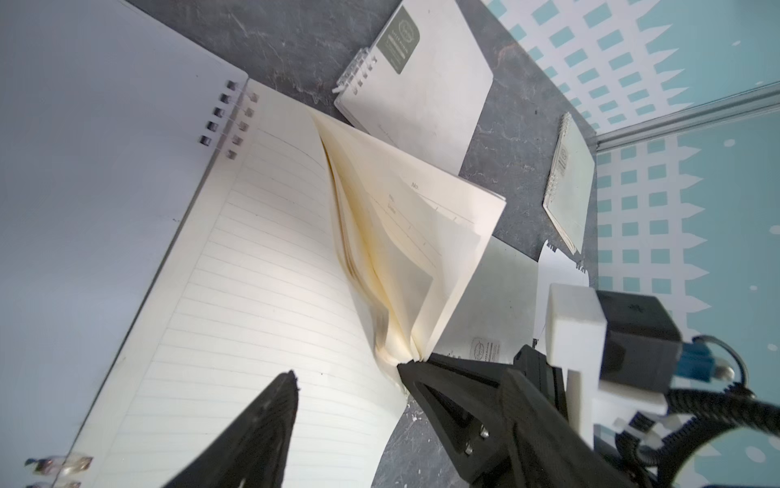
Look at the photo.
Q: how far are the fingertips from the larger notebook at x=329, y=248 (mm)?
141mm
How far is the thin white page at x=248, y=312 displaced sideways from the gripper fingers (mm)?
Left by 97mm
Would the gripper still be short of the thin white page at x=248, y=312 after advancing 200mm in the direction it points? True or false?
False
